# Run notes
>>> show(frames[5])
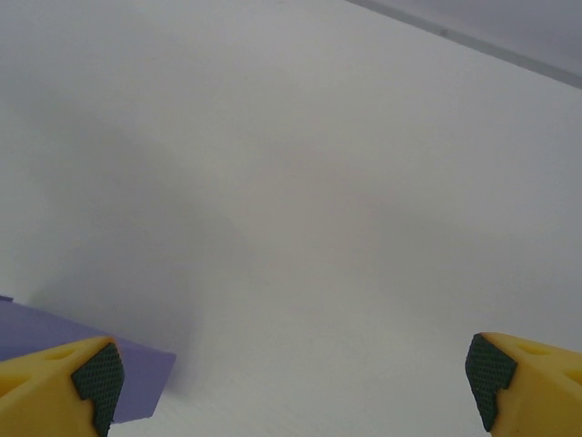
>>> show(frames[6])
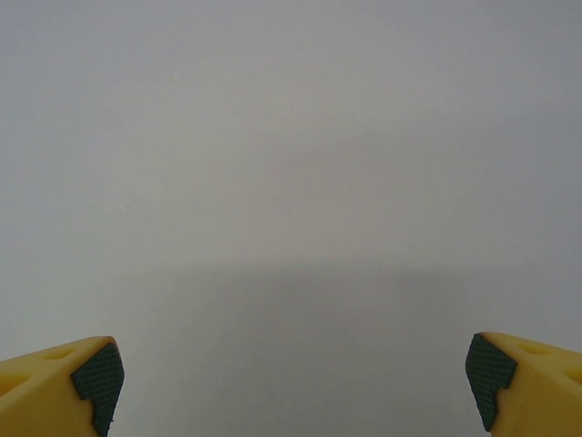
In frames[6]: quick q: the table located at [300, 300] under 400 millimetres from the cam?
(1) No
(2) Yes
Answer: (2) Yes
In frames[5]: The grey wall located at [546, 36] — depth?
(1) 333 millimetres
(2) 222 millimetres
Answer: (1) 333 millimetres
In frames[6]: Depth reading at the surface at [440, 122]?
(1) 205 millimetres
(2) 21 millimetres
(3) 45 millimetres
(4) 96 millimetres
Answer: (1) 205 millimetres
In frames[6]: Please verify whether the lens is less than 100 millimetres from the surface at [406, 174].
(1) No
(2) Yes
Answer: (1) No
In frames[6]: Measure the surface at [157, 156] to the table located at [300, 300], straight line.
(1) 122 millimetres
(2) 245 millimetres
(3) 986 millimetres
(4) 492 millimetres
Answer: (1) 122 millimetres
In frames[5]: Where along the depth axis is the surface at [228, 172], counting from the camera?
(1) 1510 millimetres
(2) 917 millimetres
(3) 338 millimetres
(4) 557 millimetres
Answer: (3) 338 millimetres
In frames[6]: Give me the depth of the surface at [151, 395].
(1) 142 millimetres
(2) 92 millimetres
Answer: (1) 142 millimetres
